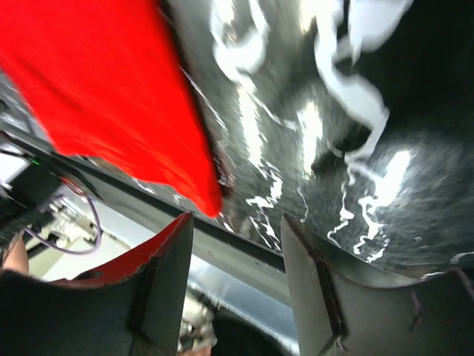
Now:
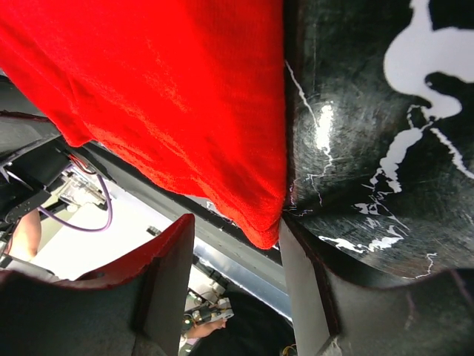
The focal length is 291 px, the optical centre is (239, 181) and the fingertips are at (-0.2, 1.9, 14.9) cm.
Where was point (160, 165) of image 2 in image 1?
[132, 158]
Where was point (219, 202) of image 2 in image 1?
[177, 184]
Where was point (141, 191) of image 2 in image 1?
[126, 205]
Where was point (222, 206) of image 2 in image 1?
[179, 187]
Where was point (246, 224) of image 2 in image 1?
[194, 195]
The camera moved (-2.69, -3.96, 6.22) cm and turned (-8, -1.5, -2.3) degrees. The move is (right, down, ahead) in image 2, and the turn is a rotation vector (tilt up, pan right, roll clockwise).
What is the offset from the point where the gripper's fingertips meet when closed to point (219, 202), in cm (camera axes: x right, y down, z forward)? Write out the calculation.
Same point in image 1: (177, 184)
Lens distortion: small
Without the rotation = (177, 184) rotated by (8, 1.5, 2.3) degrees = (185, 141)
Shift in y = 141 - 202 = -61 px
Pixels from centre = 141 - 181 = -40 px
Depth = (focal length * move down - pixels from centre * move ahead) / shift = (291 * (-3.96) - (-40) * 6.22) / (-61) = (-1152.36 - (-248.8)) / (-61) = -903.56 / (-61) = 14.8 cm
Right of the camera = (x - centre x) * depth / focal length = (219 - 239) * 14.8 / 291 = -1.0 cm
Down from the camera = (y - centre y) * depth / focal length = (202 - 181) * 14.8 / 291 = 1.1 cm
From the fingertips = (right, down, depth) - fingertips = (-1.0, 1.1, 14.8) - (-0.2, 1.9, 14.9) = (-0.8, -0.8, -0.1) cm
If I closed now, would that point be between the fingertips? maybe
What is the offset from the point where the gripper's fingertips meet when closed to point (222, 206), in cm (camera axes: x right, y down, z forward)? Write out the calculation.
Same point in image 1: (179, 187)
Lens distortion: small
Without the rotation = (179, 187) rotated by (8, 1.5, 2.3) degrees = (187, 144)
Shift in y = 144 - 206 = -62 px
Pixels from centre = 144 - 181 = -37 px
Depth = (focal length * move down - pixels from centre * move ahead) / shift = (291 * (-3.96) - (-37) * 6.22) / (-62) = (-1152.36 - (-230.14)) / (-62) = -922.22 / (-62) = 14.9 cm
Right of the camera = (x - centre x) * depth / focal length = (222 - 239) * 14.9 / 291 = -0.9 cm
Down from the camera = (y - centre y) * depth / focal length = (206 - 181) * 14.9 / 291 = 1.3 cm
From the fingertips = (right, down, depth) - fingertips = (-0.9, 1.3, 14.9) - (-0.2, 1.9, 14.9) = (-0.7, -0.6, 0.0) cm
If I closed now, would that point be between the fingertips? yes
